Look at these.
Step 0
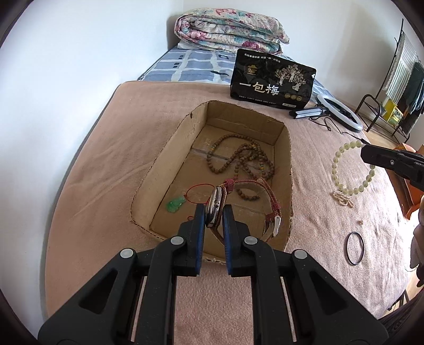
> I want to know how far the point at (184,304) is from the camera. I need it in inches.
5.9 inches
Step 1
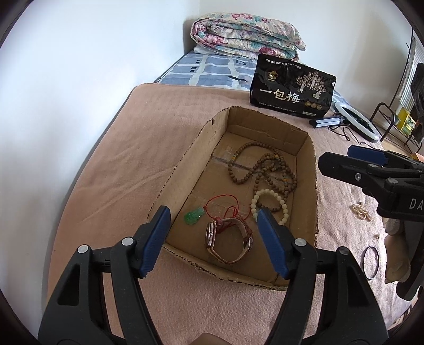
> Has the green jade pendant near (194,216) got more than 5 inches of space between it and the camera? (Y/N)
Y
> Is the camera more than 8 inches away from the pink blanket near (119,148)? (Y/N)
Y
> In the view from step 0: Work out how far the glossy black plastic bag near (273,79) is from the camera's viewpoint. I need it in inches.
14.8 inches
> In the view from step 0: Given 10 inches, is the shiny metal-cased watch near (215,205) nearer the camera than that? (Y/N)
Y
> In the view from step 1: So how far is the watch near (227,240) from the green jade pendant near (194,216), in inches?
2.1 inches
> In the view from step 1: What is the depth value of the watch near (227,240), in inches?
7.6 inches
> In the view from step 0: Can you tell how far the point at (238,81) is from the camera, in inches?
15.1 inches
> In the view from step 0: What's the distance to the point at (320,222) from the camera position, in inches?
9.2 inches
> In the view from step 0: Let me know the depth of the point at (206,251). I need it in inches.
7.6 inches
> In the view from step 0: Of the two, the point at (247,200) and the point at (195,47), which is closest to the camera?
the point at (247,200)
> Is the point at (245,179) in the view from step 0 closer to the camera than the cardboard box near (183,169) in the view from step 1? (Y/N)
N
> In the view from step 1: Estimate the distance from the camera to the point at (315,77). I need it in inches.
12.4 inches
